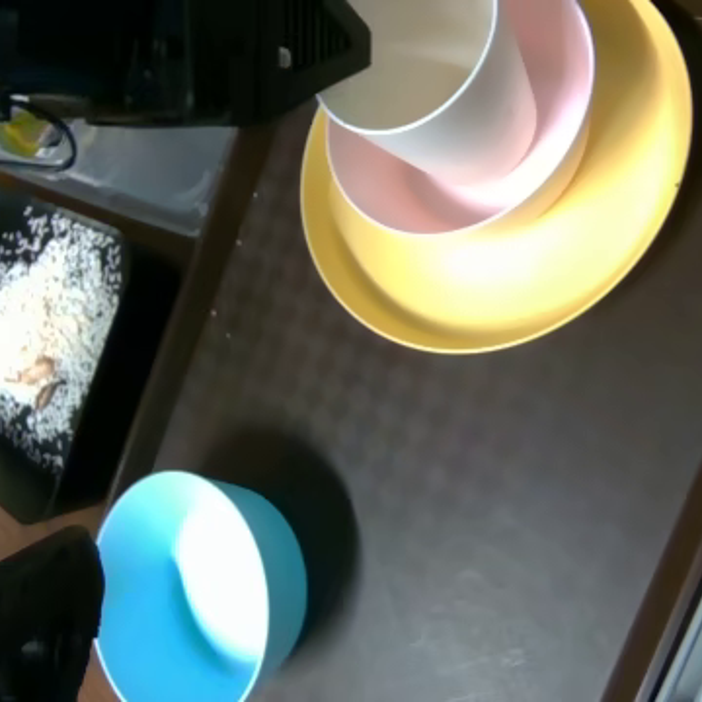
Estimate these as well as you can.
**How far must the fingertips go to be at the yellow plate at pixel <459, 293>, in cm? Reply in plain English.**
Distance from the claw tips to the yellow plate at pixel <459, 293> is estimated at 21.3 centimeters.

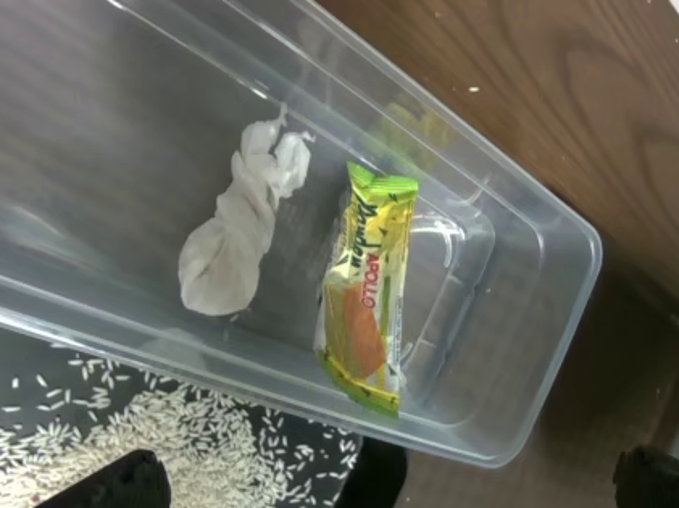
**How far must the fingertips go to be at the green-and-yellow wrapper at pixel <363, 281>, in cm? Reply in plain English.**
Distance from the claw tips to the green-and-yellow wrapper at pixel <363, 281> is estimated at 17.0 centimeters.

